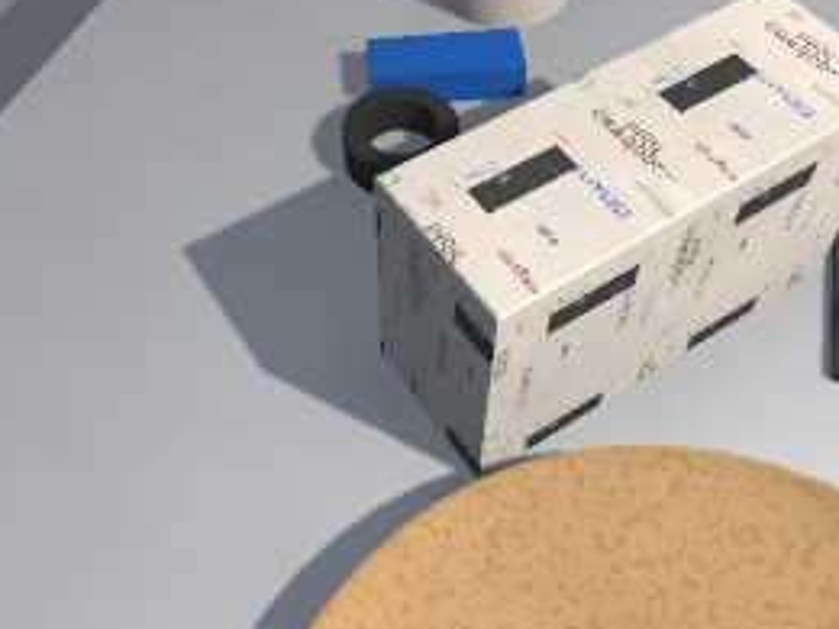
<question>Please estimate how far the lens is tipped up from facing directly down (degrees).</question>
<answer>~34°</answer>
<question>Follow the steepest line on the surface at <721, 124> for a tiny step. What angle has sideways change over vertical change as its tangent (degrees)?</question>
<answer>~90°</answer>
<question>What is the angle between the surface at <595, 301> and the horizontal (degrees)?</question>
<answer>~90°</answer>
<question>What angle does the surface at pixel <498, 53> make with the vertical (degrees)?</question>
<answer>~88°</answer>
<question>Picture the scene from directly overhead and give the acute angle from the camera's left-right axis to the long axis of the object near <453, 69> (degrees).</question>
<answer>~6°</answer>
